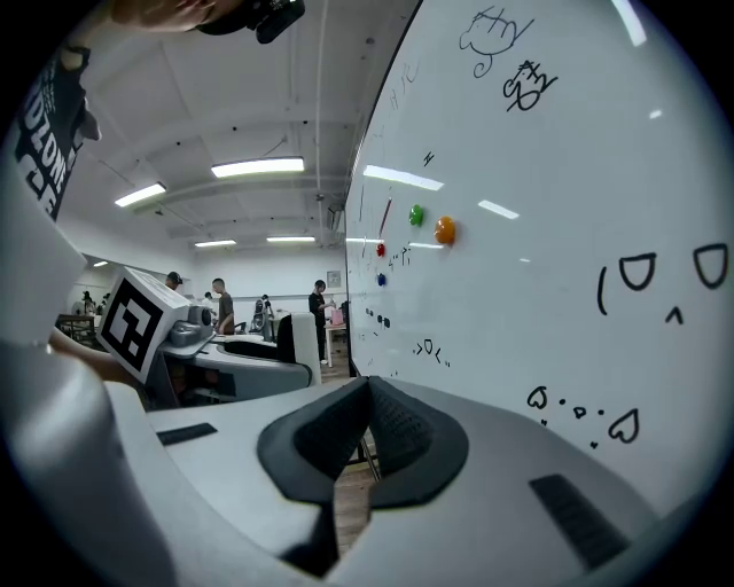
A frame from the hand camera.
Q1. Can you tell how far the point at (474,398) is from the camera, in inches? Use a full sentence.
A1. In this image, the depth of the point at (474,398) is roughly 5.4 inches.

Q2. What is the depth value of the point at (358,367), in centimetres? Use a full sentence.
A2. The point at (358,367) appears at a camera distance of 71.3 centimetres.

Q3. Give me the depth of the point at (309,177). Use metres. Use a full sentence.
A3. Along the camera's viewing axis, the point at (309,177) is 2.782 metres out.

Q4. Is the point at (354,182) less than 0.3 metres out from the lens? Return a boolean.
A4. False

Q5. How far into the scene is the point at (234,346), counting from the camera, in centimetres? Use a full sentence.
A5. Measured from the camera, the point at (234,346) is 15.6 centimetres away.

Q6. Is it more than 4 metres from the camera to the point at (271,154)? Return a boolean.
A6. False

